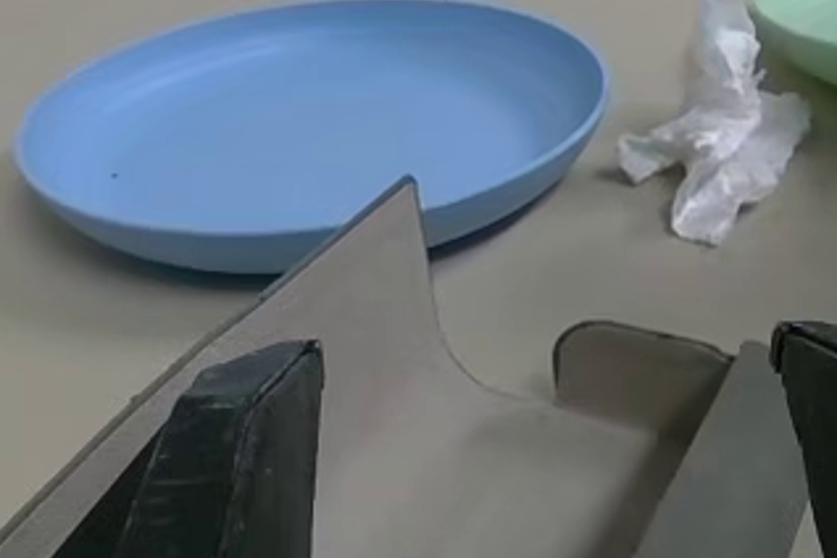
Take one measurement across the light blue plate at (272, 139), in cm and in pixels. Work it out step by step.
Actual size ≈ 18.1 cm
Edge pixels: (31, 182), (607, 82)
Apparent size = sqrt((607 - 31)^2 + (182 - 82)^2) = 585 px
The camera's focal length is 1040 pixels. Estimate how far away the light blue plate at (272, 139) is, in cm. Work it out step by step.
Depth = focal length * actual size / apparent size = 1040 * 18.1 / 585 = 32.2 cm
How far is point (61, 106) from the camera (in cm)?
34.5
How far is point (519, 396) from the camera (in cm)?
22.9
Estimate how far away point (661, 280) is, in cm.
27.4
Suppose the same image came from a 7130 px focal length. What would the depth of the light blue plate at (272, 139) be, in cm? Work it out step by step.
Depth = focal length * actual size / apparent size = 7130 * 18.1 / 585 = 220.6 cm
